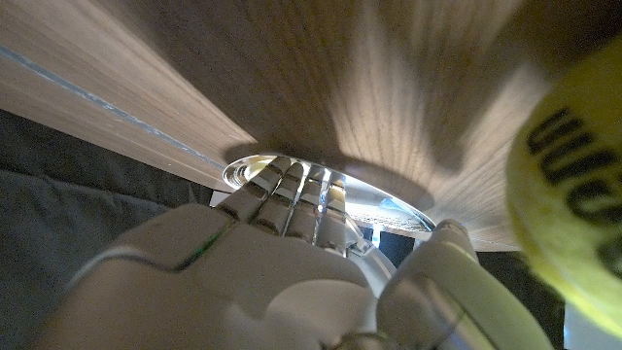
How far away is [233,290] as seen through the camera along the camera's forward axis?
55 mm

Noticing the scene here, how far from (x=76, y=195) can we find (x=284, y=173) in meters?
0.45

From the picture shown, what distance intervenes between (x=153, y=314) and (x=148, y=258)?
0.043 ft

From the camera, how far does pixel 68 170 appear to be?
34.8cm

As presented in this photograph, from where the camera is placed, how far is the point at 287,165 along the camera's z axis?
0.406 feet

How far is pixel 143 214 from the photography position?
1.510 feet

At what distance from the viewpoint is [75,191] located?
1.175 feet

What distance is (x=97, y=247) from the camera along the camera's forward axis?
39.5 cm

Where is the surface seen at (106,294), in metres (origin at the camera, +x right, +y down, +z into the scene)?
(-0.045, 0.022, 0.047)

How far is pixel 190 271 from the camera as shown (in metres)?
0.06

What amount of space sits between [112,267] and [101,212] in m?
0.48

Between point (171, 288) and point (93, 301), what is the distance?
0.045ft

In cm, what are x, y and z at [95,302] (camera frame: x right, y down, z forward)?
(-4.6, 2.3, 4.5)

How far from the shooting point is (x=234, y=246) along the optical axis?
6.4 cm

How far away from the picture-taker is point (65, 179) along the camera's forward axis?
1.132 feet

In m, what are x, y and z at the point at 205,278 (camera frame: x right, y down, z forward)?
(-0.028, 0.022, 0.055)
